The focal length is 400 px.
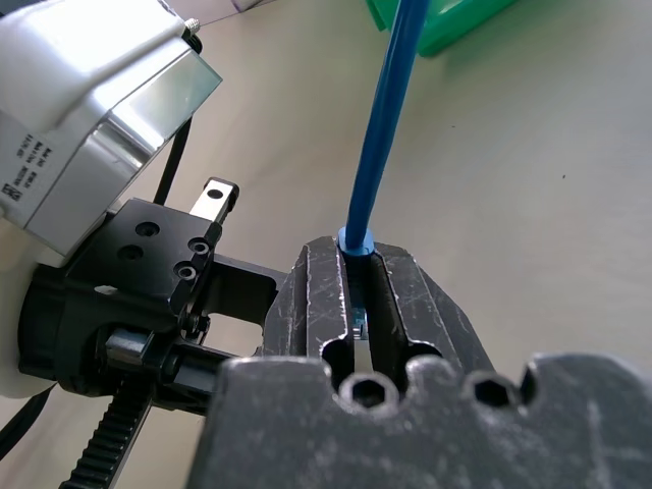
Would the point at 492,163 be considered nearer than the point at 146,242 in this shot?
No

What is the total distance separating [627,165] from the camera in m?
0.128

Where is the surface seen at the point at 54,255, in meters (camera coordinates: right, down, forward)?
(-0.066, 0.003, 0.097)

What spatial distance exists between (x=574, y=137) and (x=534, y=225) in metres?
0.037

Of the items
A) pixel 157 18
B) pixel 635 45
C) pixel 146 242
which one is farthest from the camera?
pixel 635 45

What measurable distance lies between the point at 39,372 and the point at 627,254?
0.167m

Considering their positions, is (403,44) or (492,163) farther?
(492,163)

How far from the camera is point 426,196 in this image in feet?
0.531

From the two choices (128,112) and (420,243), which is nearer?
(128,112)

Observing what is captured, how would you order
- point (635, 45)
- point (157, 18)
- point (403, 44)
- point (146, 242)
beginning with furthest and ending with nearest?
point (635, 45) > point (146, 242) > point (157, 18) > point (403, 44)

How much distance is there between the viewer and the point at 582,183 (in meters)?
0.133

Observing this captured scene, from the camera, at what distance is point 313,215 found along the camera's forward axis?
0.617ft

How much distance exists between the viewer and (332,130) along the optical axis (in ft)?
0.687

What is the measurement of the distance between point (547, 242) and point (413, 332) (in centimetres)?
8.9

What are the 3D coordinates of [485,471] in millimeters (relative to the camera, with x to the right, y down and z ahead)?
(13, 18, 32)

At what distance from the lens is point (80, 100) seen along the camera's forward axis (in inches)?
2.76

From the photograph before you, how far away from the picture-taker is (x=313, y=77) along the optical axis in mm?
240

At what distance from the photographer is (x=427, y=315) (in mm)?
68

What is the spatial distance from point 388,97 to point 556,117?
11.2 centimetres

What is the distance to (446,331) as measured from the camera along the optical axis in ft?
0.213

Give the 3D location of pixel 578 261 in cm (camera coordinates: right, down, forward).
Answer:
(7.9, 0.6, 12.3)

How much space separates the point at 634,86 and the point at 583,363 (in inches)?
5.57

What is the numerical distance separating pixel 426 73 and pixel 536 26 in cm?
4.9
